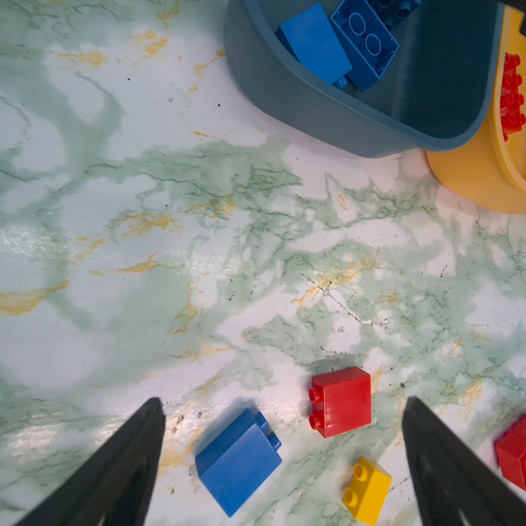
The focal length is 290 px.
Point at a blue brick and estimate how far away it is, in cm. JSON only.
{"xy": [238, 461], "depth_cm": 16.6}
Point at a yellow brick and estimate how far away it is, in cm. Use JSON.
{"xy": [364, 497], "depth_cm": 20.1}
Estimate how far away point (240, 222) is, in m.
0.182
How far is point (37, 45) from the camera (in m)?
0.141
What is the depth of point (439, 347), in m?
0.254
